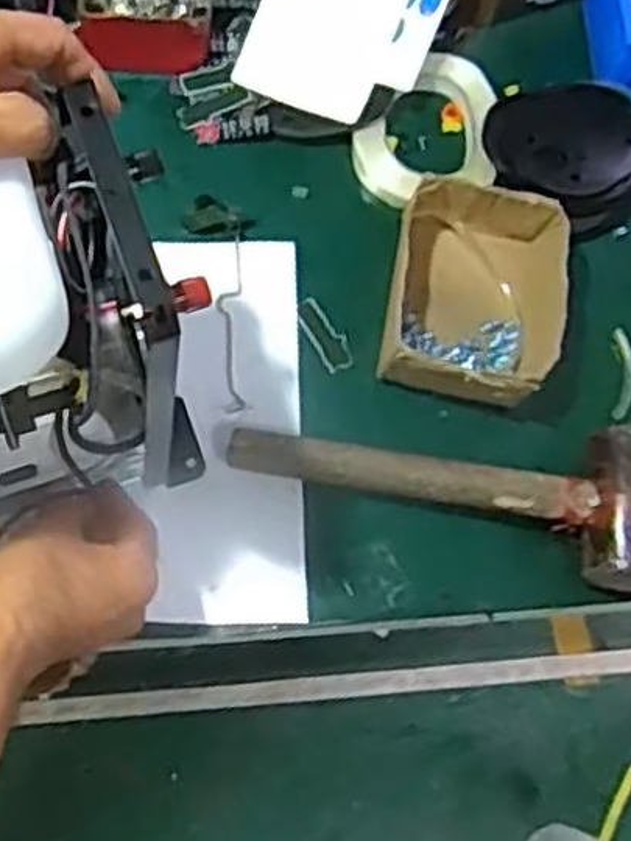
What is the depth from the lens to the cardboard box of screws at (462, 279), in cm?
69.5
